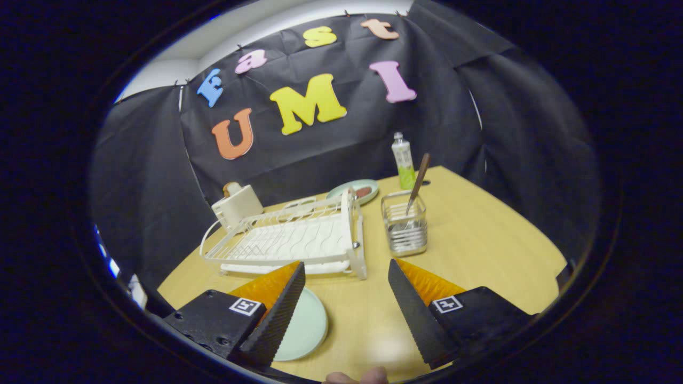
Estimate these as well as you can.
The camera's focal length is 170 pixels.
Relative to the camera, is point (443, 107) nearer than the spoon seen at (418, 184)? No.
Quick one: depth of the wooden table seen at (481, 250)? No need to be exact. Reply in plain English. It's roughly 22 centimetres from the lens.
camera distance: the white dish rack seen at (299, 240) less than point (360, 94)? Yes.
